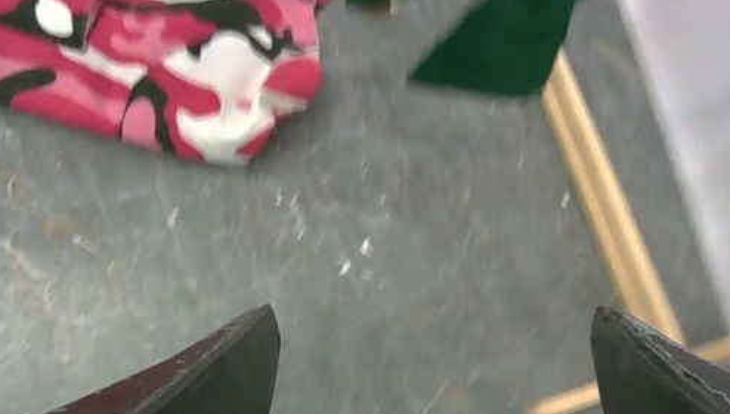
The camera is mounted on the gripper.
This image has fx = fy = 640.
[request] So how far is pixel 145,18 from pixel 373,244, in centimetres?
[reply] Somewhere around 23.4 cm.
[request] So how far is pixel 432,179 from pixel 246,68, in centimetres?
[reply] Somewhere around 17.3 cm.
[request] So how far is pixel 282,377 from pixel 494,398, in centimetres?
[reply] Somewhere around 16.3 cm.
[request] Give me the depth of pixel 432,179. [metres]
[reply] Pixel 432,179 sits about 0.549 m away.
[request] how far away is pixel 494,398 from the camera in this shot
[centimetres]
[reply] The depth is 48.1 cm.
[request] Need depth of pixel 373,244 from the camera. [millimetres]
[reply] It's roughly 508 mm from the lens.
